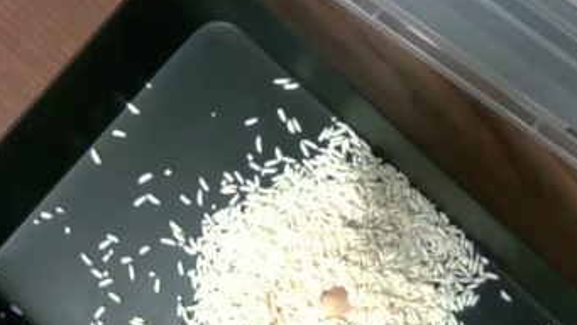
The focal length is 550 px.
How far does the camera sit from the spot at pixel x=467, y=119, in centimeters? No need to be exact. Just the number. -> 24
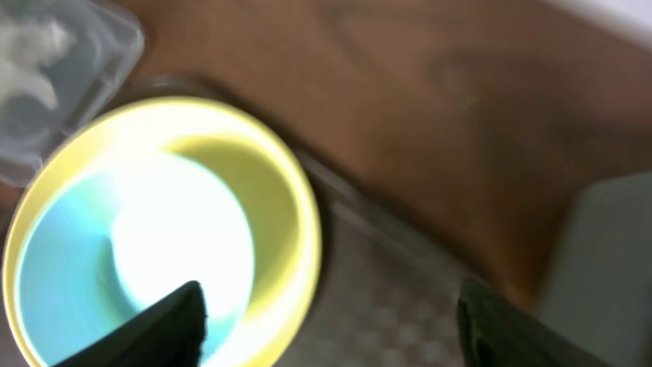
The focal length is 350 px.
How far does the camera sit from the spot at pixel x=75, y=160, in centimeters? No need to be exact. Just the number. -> 22
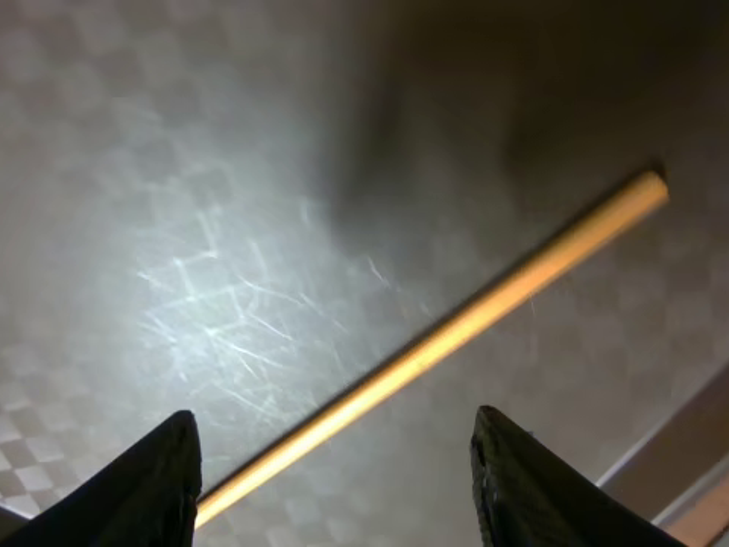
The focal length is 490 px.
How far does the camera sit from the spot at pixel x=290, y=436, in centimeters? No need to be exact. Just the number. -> 18
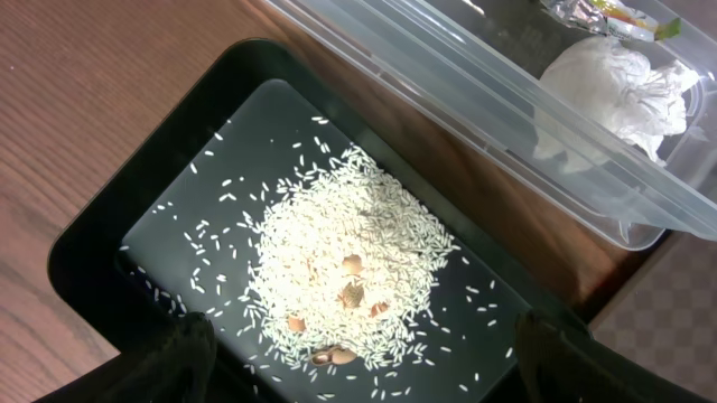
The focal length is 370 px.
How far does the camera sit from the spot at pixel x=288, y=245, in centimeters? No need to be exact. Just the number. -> 24
